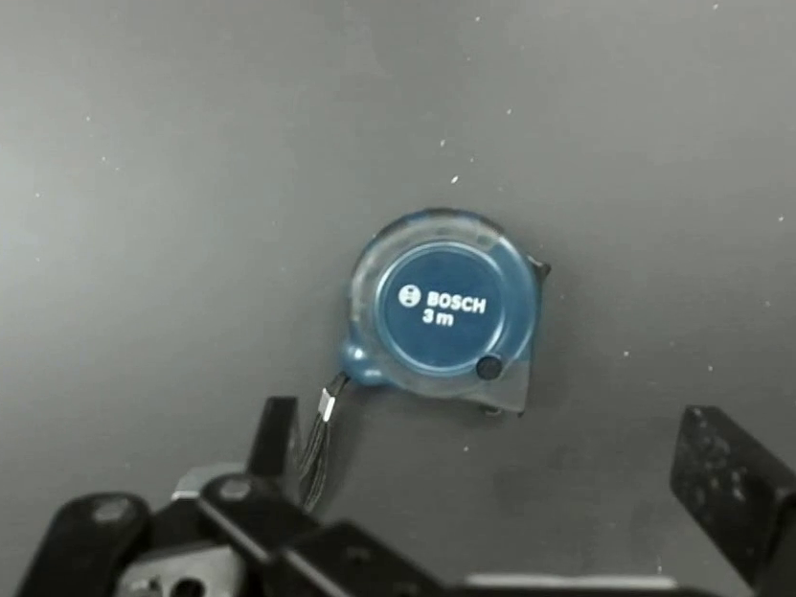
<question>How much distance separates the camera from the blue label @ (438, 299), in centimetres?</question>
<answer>21.9 cm</answer>
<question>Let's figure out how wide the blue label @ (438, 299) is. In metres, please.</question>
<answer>0.038 m</answer>
